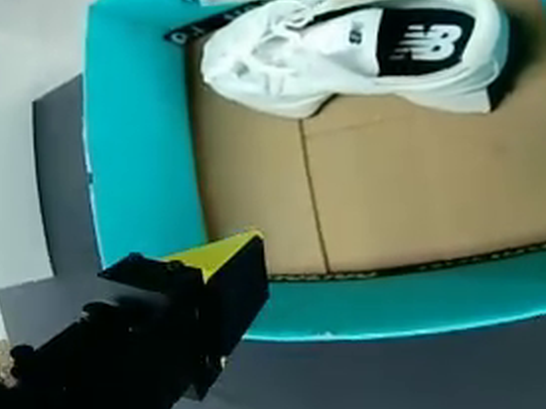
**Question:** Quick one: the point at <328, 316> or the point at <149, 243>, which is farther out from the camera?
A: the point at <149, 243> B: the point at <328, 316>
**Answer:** A: the point at <149, 243>

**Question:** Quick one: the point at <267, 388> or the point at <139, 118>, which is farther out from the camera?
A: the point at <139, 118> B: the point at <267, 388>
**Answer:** B: the point at <267, 388>

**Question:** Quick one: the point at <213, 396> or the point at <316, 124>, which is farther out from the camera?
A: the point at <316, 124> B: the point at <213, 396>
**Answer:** B: the point at <213, 396>

